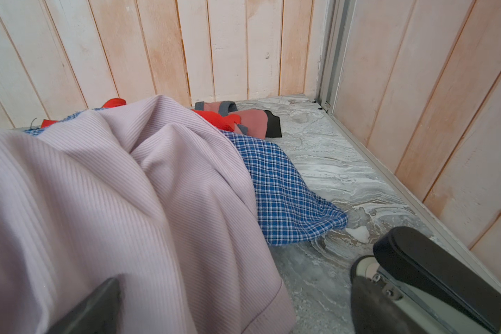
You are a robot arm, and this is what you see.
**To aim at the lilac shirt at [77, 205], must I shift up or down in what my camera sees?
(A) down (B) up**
B

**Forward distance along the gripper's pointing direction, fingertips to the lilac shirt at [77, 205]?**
0.9 cm

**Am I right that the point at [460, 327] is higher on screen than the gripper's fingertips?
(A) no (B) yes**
A

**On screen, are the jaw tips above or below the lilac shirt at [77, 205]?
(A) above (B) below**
B

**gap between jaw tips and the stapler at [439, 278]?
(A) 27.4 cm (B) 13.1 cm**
B

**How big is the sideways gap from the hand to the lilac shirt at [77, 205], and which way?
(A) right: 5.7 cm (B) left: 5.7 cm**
B

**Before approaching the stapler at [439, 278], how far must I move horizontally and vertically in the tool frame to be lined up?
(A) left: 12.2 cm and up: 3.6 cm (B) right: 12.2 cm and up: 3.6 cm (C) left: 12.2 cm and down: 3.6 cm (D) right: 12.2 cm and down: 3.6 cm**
D

